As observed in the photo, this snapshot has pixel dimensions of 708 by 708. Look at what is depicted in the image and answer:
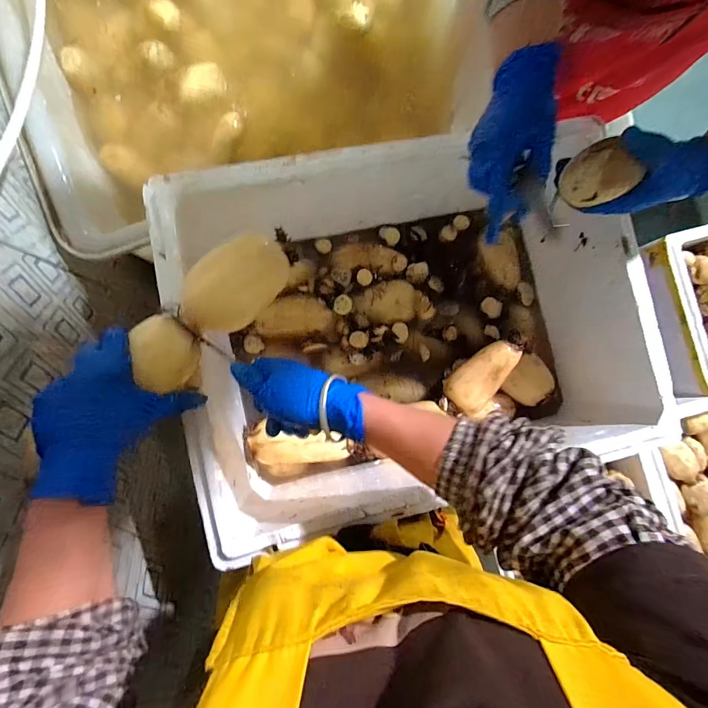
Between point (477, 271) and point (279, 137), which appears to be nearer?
point (477, 271)

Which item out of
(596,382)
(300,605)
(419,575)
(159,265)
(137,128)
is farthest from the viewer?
(137,128)

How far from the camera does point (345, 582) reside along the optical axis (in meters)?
0.23

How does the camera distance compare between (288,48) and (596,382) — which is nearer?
(596,382)

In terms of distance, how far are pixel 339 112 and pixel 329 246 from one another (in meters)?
0.37

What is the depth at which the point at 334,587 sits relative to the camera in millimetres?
222

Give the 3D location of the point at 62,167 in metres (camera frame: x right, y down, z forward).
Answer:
(-0.447, -0.286, 0.576)

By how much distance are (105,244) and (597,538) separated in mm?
685

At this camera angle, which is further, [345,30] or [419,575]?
[345,30]

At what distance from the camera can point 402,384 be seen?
634mm

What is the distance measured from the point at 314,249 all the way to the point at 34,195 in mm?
399

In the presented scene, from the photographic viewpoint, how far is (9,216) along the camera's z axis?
0.47 m

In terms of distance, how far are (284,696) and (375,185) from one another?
52.8 centimetres

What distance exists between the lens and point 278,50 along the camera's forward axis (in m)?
0.77

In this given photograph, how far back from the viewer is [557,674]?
16.3cm

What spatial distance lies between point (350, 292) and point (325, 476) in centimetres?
30.3

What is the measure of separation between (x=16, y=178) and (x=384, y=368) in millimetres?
582

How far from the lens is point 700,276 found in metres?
1.03

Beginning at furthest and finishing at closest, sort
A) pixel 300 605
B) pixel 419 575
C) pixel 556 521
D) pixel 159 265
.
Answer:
pixel 159 265
pixel 556 521
pixel 419 575
pixel 300 605

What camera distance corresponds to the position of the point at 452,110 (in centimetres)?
75.3

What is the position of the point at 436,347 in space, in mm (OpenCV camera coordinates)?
(143, -12, 655)

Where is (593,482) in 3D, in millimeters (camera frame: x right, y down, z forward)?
(163, 88, 255)

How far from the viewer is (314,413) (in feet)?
1.11
